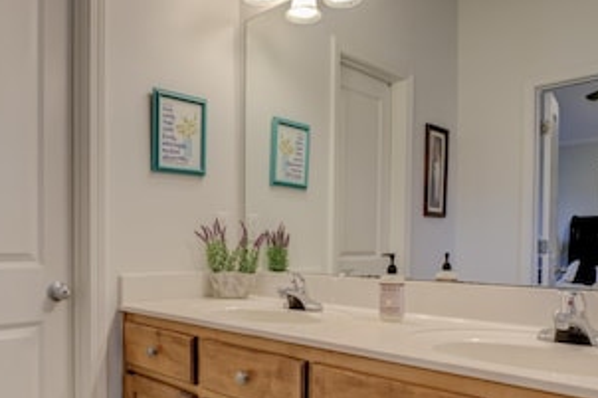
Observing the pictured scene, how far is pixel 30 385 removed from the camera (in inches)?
63.5

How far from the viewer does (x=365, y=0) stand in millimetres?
1992

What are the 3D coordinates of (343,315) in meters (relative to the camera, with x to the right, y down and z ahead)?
(0.13, 0.37, 1.73)

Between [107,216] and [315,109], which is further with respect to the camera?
[315,109]

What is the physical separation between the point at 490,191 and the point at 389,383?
2.64ft

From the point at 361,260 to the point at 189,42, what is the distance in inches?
40.4

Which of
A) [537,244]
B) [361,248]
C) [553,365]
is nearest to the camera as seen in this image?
[553,365]

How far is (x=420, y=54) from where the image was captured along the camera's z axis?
6.13 feet

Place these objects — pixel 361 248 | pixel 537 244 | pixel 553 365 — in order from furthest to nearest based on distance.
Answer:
pixel 361 248, pixel 537 244, pixel 553 365

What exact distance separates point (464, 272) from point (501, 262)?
0.35ft

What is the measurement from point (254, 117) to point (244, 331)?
3.59 ft

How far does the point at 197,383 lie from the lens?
1.47 metres

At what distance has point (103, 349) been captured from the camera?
1719 mm

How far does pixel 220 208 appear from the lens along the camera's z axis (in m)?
2.13

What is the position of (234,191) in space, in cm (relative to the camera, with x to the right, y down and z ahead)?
(-27, -2, 220)

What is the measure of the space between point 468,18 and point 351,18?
43 centimetres

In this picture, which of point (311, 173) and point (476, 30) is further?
point (311, 173)

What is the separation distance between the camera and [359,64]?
6.66 ft

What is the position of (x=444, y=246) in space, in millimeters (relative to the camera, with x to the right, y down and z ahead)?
(426, 153, 1719)

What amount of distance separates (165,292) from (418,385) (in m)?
1.11

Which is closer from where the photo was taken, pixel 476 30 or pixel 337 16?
pixel 476 30

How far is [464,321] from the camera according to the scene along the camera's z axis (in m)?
1.57

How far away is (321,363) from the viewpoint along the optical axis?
3.90 ft
